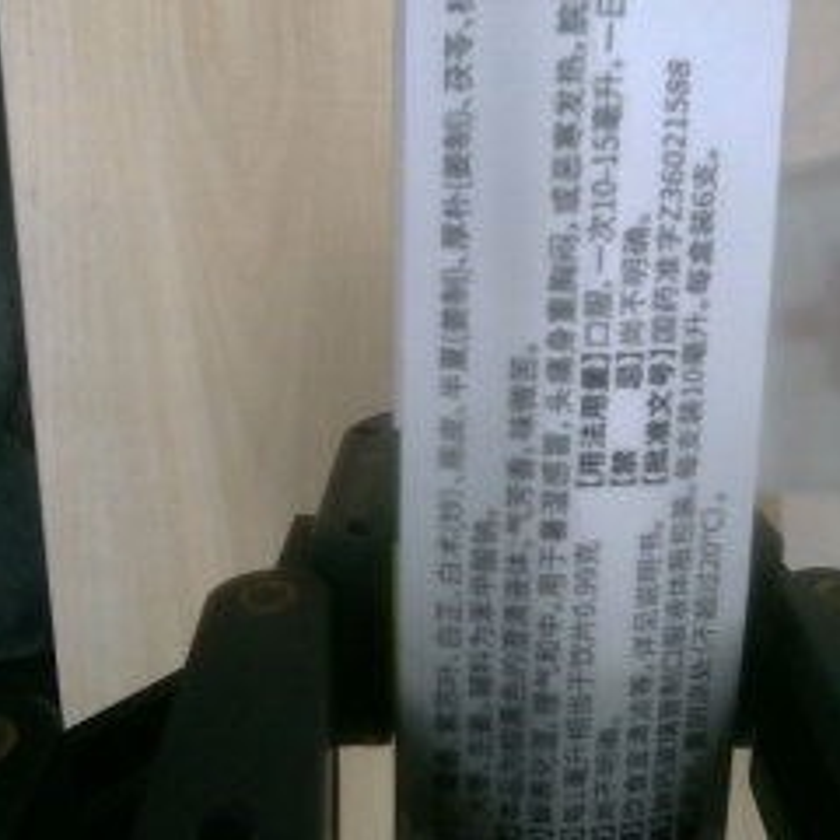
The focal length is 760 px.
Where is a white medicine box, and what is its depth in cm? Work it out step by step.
Location: (582, 351)
Edges: (396, 417), (760, 421)
Size in the image = sqrt((760 - 396)**2 + (421 - 417)**2) = 364 px
Physical size ~ 3.2 cm
Distance = focal length * physical size / size in the image = 760 * 3.2 / 364 = 6.7 cm
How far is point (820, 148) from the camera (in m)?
0.218
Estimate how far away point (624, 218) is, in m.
0.062
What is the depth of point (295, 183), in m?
0.210
